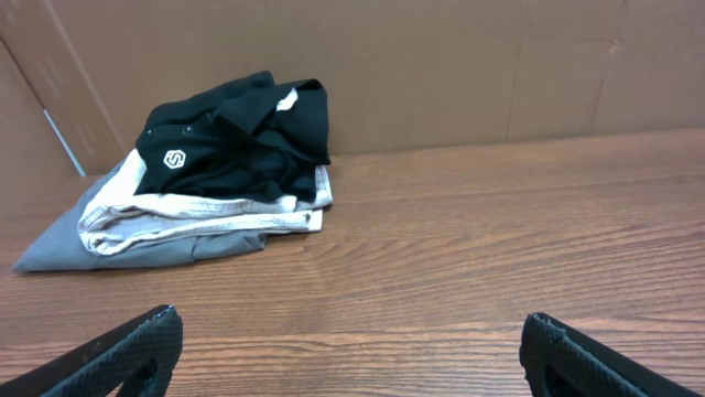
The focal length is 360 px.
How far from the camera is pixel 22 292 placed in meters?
0.38

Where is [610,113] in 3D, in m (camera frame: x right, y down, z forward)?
(0.427, -0.144, 0.589)

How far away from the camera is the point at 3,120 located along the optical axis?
542 millimetres

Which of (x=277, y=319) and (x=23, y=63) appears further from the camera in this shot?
(x=23, y=63)

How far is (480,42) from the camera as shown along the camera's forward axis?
531 millimetres

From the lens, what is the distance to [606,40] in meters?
0.53

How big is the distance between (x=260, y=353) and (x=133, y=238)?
199 mm

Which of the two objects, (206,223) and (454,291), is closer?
(454,291)

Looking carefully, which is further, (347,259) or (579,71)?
(579,71)

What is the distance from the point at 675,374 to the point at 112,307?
0.47 meters

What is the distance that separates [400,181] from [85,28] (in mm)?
517

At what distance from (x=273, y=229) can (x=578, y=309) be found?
30.7 centimetres

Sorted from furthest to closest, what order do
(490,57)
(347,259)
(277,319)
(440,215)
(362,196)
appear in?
(490,57)
(362,196)
(440,215)
(347,259)
(277,319)

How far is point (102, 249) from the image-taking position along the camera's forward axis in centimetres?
37.4

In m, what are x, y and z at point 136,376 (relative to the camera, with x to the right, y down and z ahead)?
(-0.050, 0.040, 0.080)

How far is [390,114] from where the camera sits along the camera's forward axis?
588 mm

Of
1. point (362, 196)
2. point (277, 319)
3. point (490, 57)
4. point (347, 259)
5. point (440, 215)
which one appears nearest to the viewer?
point (277, 319)

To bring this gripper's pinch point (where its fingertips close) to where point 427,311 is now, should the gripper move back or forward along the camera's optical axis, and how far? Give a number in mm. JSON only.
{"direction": "forward", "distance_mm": 217}

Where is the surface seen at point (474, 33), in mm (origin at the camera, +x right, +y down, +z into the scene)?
(177, -245, 525)

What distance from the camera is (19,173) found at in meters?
0.56

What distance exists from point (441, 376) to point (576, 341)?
0.684 feet

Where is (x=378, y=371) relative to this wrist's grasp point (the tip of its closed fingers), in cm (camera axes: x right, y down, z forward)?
(1.9, 9.5, 17.2)

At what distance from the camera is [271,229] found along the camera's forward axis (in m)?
0.41

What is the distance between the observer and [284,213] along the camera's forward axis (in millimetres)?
413

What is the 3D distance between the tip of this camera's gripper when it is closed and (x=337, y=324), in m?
0.23

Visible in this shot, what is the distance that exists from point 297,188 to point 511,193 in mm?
277

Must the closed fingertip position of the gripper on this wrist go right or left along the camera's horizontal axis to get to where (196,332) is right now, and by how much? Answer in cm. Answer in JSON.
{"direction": "left", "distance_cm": 13.8}
